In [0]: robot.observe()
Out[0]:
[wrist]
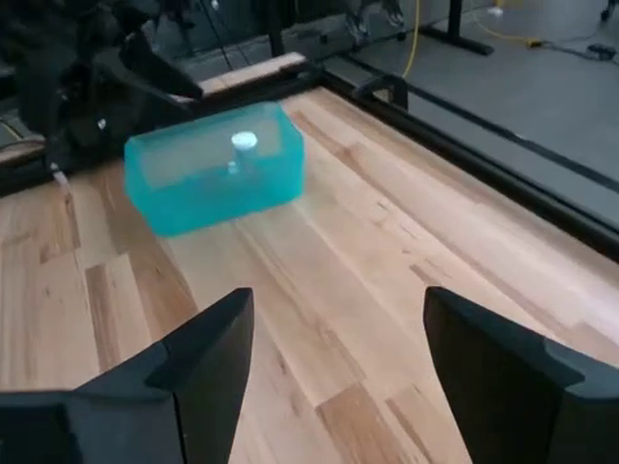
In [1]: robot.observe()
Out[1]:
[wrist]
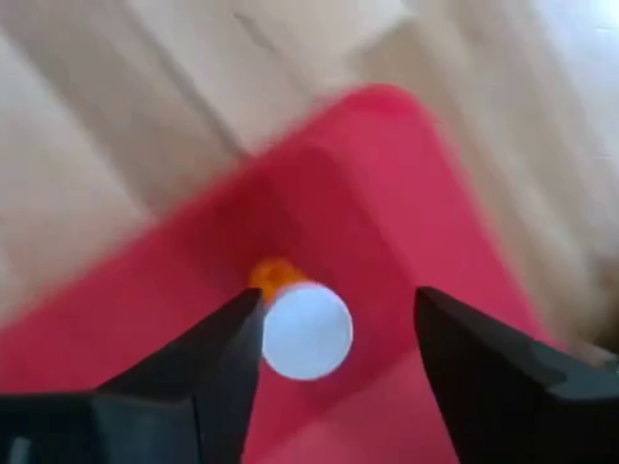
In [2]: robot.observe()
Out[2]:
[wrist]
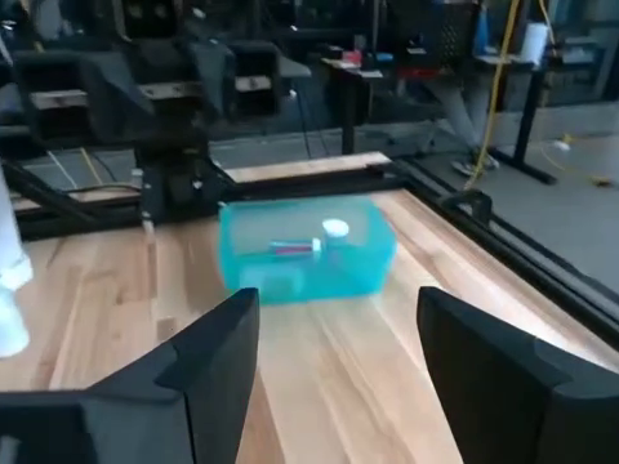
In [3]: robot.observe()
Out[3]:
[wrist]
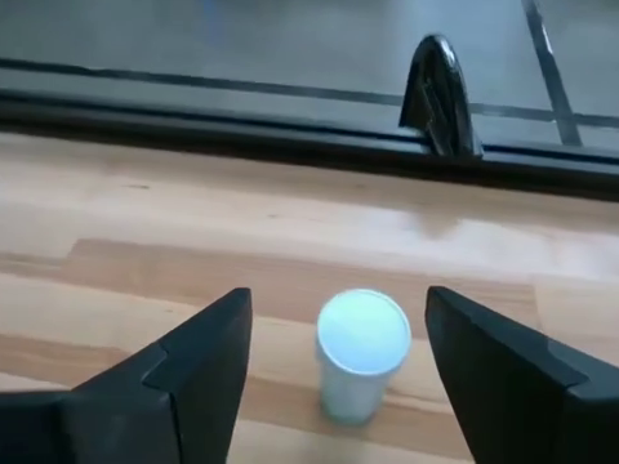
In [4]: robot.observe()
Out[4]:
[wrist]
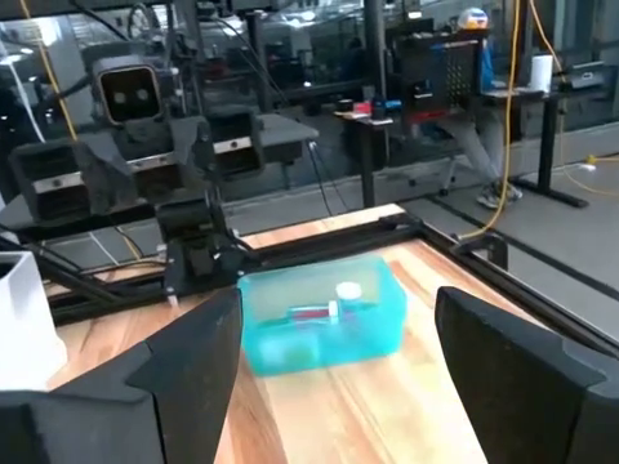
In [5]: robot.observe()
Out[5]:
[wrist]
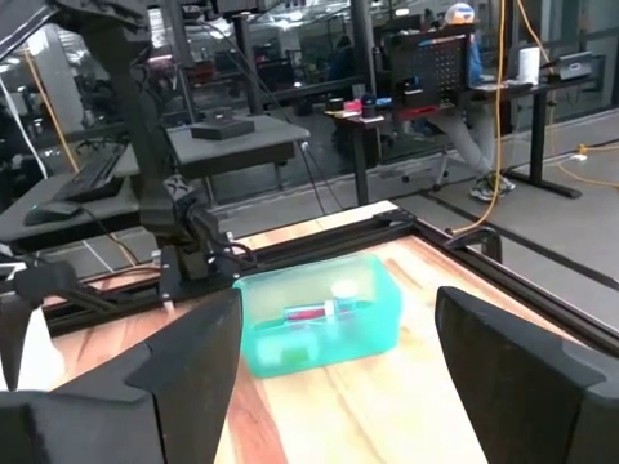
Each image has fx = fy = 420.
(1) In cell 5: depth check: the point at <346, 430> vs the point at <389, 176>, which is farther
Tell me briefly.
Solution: It's the point at <389, 176>.
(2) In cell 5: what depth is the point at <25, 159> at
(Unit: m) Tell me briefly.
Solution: Roughly 3.13 metres.
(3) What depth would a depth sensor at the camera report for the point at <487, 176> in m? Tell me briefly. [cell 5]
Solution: Around 3.08 metres.
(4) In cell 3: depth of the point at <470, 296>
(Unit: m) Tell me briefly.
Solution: Close to 0.19 metres.
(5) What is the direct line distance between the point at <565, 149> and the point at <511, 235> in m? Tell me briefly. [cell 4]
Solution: Estimated: 1.95 metres.
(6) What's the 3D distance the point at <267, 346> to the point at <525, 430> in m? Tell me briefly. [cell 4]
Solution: Around 0.37 metres.
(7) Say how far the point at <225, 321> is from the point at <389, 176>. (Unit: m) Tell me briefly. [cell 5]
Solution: 3.63 metres
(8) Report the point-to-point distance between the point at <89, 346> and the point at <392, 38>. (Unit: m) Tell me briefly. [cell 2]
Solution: Just about 2.21 metres.
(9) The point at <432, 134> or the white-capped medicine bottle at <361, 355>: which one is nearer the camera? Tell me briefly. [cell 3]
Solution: Going with the white-capped medicine bottle at <361, 355>.
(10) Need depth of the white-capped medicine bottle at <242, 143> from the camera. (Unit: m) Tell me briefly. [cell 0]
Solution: Close to 0.44 metres.
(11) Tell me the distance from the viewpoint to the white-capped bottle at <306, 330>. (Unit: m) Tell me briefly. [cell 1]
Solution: The camera is 0.11 metres from the white-capped bottle at <306, 330>.
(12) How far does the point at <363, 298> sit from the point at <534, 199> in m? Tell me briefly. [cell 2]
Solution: roughly 2.60 metres
